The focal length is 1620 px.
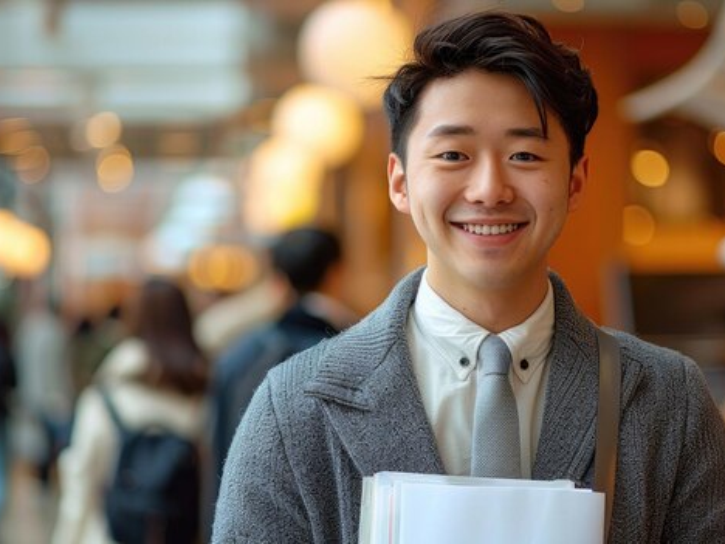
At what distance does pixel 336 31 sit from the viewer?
7899 mm

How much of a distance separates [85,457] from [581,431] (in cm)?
386

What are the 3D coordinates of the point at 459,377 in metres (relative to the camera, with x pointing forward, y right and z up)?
(1.86, 0.11, -0.12)

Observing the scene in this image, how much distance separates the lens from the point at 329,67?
8.04 metres

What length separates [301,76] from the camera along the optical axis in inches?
683

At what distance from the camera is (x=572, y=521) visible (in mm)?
1689

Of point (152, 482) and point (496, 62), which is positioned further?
point (152, 482)

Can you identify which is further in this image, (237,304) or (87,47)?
(87,47)

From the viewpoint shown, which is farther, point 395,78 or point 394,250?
point 394,250

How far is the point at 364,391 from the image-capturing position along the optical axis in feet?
6.06

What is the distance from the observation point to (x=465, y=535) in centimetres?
170

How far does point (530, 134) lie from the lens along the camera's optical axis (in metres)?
1.81

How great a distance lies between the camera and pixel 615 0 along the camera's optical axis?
12.9 metres

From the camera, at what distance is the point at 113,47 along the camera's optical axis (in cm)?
1595

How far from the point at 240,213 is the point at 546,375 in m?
29.7

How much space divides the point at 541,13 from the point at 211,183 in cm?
1751

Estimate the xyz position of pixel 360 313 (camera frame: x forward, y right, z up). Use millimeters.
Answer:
(12625, -18, -327)

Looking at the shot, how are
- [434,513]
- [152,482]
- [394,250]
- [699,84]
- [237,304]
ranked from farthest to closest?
1. [394,250]
2. [237,304]
3. [699,84]
4. [152,482]
5. [434,513]

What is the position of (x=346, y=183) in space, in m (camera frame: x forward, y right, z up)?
(23.64, -0.24, 1.29)

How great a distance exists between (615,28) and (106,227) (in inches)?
1067

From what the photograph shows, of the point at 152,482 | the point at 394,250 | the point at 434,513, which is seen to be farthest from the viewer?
the point at 394,250

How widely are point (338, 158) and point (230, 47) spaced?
10.7 feet

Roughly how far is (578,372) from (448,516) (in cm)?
27
